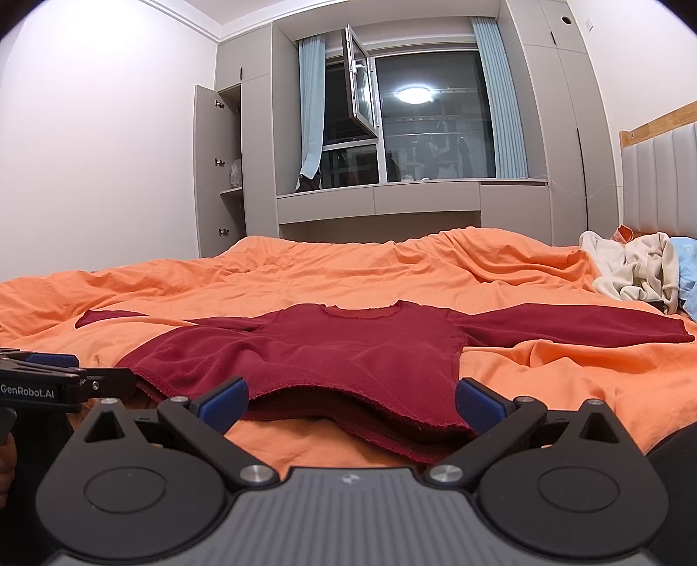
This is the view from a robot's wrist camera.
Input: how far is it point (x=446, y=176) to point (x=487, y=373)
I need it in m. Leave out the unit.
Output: 2.75
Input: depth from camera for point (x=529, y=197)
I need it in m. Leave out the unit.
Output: 1.73
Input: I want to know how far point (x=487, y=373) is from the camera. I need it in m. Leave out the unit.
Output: 0.30
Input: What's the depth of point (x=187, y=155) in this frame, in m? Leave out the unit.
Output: 1.98
